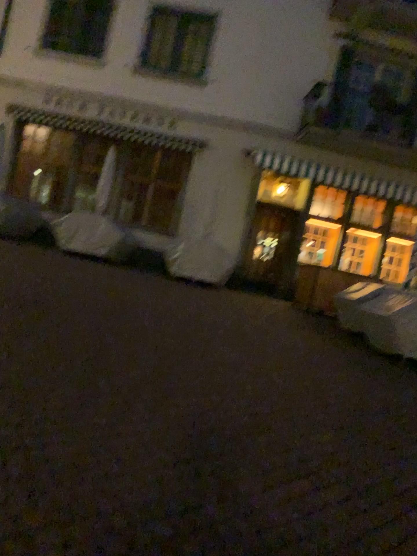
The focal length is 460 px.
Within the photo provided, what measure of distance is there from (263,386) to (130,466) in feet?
5.57

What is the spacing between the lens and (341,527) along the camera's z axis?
2.20m

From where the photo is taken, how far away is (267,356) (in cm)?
452

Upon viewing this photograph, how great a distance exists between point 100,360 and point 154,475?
1.34 metres

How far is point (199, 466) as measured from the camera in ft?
7.97

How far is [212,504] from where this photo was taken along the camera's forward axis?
211 cm

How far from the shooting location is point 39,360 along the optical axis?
10.4 feet

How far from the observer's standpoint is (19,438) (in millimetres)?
2264

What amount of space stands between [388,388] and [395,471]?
1.62m

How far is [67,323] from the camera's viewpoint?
12.8 ft

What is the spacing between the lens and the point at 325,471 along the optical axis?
2740 mm

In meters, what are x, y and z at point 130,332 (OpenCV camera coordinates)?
(-0.70, 0.54, 4.17)

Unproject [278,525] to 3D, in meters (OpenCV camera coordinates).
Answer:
(0.32, 1.15, 2.10)

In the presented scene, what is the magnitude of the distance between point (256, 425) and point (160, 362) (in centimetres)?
104

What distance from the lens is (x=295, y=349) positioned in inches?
193

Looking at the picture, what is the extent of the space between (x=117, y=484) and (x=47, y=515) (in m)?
0.38

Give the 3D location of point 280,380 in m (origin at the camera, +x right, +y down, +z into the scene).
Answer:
(0.62, 0.92, 3.95)
